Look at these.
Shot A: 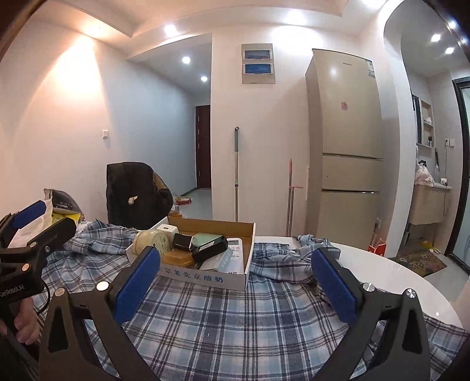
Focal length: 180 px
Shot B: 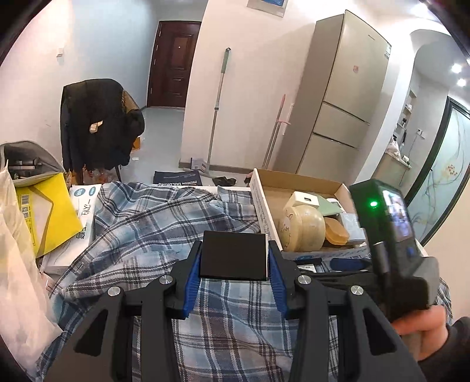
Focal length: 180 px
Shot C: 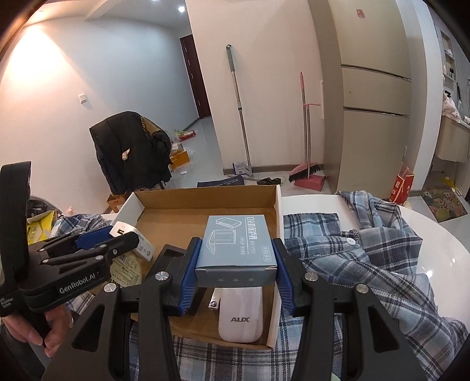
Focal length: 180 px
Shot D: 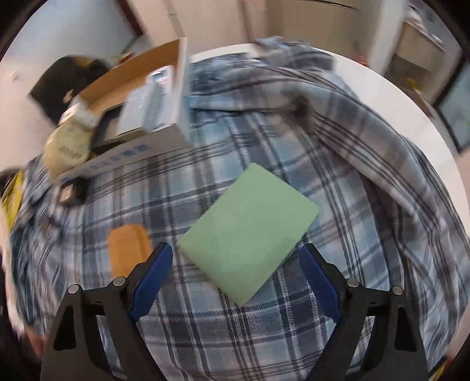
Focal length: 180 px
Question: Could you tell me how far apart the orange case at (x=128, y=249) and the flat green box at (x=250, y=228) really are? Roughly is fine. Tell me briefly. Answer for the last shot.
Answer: Best guess: 0.1 metres.

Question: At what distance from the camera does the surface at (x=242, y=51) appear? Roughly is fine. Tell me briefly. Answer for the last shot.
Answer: Estimated at 0.2 metres.

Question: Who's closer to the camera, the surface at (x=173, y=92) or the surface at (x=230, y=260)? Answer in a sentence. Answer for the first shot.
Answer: That would be the surface at (x=230, y=260).

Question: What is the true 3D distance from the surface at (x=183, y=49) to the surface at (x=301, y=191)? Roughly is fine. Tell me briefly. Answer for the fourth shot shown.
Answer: Best guess: 0.2 metres.

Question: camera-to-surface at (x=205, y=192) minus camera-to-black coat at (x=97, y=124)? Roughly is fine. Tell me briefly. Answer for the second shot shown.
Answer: Just about -0.5 metres.

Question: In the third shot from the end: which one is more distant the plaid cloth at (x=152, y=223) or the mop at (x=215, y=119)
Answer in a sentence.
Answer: The mop sits farther back.

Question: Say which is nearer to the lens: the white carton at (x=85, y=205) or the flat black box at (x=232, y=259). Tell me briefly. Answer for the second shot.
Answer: Going with the flat black box.

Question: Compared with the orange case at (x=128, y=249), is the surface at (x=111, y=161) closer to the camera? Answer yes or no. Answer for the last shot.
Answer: No

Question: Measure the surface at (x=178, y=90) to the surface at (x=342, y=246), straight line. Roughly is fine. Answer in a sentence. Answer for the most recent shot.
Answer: It comes to 0.2 metres.

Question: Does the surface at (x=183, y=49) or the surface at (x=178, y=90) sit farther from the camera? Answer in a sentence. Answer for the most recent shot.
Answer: The surface at (x=183, y=49) is further.

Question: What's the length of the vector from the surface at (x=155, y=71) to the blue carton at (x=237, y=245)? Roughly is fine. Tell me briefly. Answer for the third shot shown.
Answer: roughly 3.4 metres

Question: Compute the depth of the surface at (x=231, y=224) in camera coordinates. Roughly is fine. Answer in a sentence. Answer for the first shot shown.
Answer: The surface at (x=231, y=224) sits about 0.4 metres away.

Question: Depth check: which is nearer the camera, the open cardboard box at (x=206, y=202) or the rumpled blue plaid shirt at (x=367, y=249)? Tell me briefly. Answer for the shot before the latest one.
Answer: The rumpled blue plaid shirt, it seems.

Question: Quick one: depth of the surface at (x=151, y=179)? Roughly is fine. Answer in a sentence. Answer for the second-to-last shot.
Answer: The depth is 1.3 metres.

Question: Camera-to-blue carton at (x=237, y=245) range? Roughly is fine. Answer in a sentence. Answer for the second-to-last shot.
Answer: I'd estimate 0.1 metres.

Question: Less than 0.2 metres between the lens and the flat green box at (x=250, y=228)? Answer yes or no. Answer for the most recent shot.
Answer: Yes

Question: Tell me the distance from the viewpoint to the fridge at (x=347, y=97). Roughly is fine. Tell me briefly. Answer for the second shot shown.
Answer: 1.0 metres, roughly.

